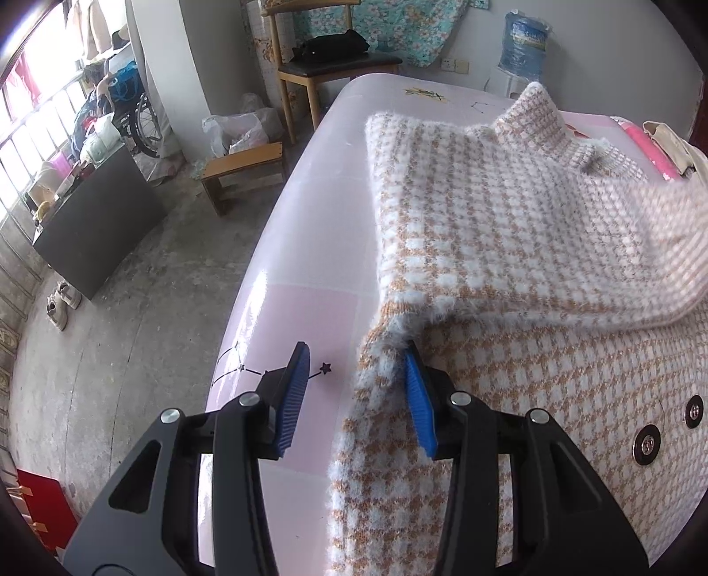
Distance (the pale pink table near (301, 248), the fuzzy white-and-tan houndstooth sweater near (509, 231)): 13 cm.
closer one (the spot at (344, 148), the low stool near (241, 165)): The spot at (344, 148).
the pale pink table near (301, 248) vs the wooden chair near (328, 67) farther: The wooden chair.
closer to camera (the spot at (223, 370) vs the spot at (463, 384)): The spot at (463, 384).
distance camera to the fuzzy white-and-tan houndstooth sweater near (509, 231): 14 cm.
